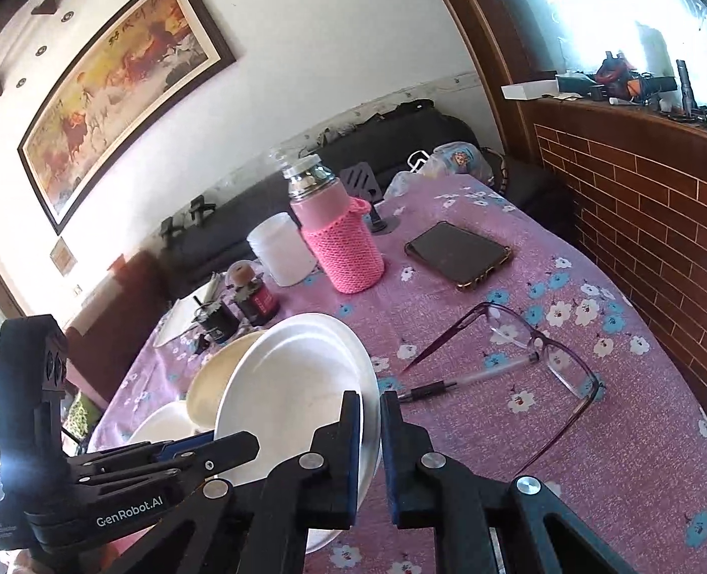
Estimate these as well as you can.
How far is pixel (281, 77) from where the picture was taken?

1359 millimeters, roughly.

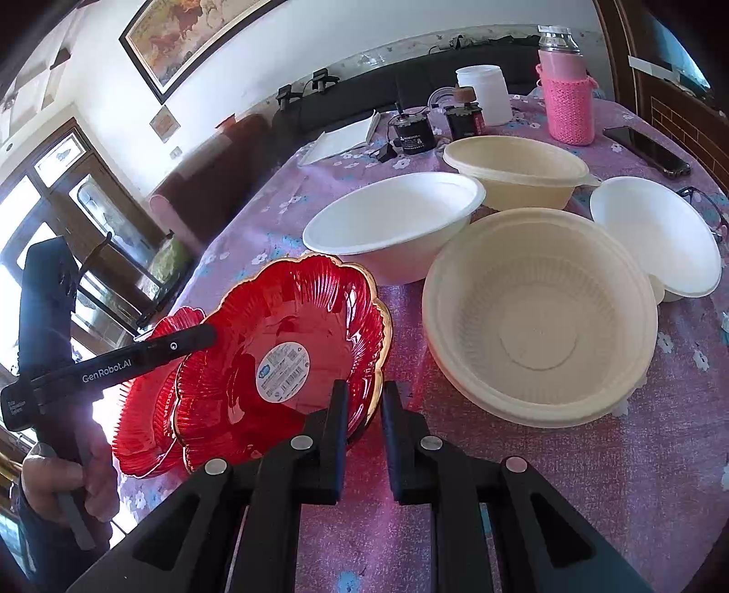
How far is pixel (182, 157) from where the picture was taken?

1871 millimeters, roughly.

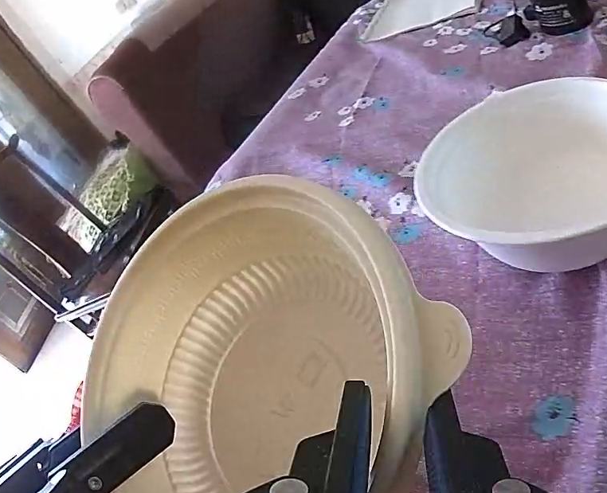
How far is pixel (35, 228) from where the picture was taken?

1517 millimeters, roughly.

